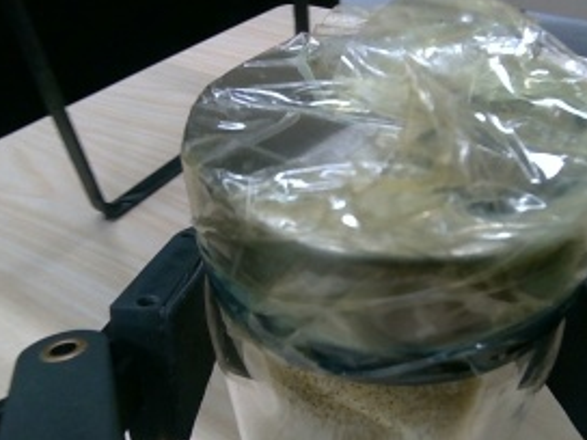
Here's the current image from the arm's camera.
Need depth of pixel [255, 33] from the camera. 0.453 m
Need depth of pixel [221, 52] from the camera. 0.418 m
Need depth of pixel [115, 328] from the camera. 0.069 m
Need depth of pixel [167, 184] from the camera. 0.276 m
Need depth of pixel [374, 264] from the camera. 0.047 m
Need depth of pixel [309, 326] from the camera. 0.054 m
